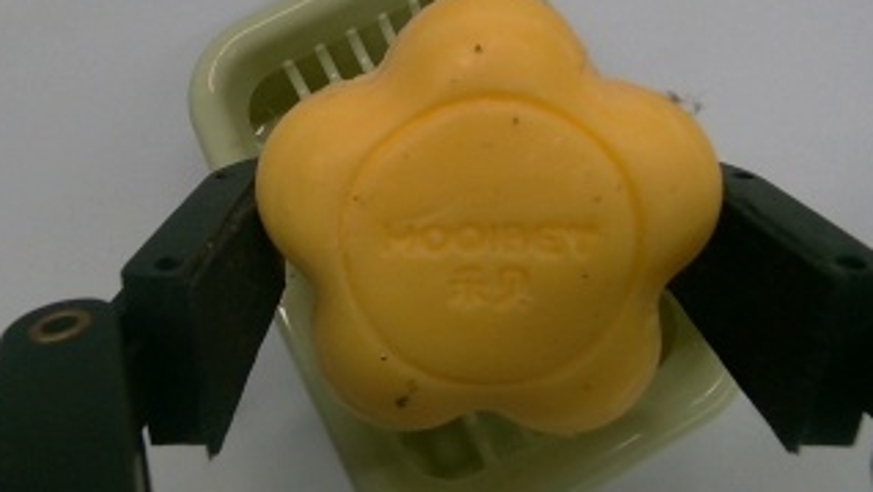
[request] Could you tell me whether the yellow flower-shaped soap would fit into a gap 7.1cm wide?
[reply] yep
[request] Give an estimate of the distance between the green soap dish near 311,42 and the yellow flower-shaped soap near 490,193. [cm]
[reply] I'd say 9.1cm.
[request] How far into the scene is the yellow flower-shaped soap, counting from the camera, in cm?
[reply] Its depth is about 6.9cm.
